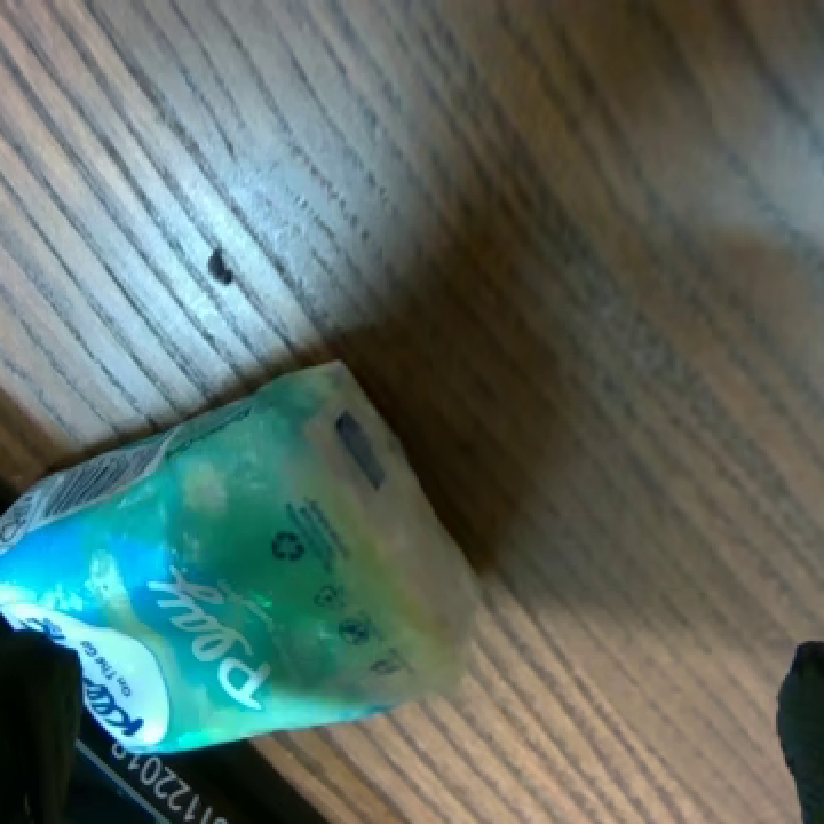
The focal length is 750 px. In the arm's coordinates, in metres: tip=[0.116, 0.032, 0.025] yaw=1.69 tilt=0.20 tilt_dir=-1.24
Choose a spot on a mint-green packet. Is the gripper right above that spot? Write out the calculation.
Mint-green packet: pixel (232, 559)
Where the gripper would land: (437, 592)
Gap right in the image ≈ -0.028 m
Gap up in the image ≈ 0.007 m
Image right, in the arm's axes = (cos(yaw), sin(yaw)) = (cos(1.69), sin(1.69)) = (-0.119, 0.993)
Image up, in the arm's axes = (-sin(yaw), cos(yaw)) = (-0.993, -0.119)
Move = gap right · image right + gap up · image up = -0.028 · (-0.119, 0.993) + 0.007 · (-0.993, -0.119) = (-0.004, -0.029) m
New position = tip + move = (0.116, 0.032) + (-0.004, -0.029) = (0.112, 0.003) m
Distance to move = √((-0.004)² + (-0.029)²) = 0.029 m
Lined up (within 0.02 m)? 0.029 ≥ 0.02, so no
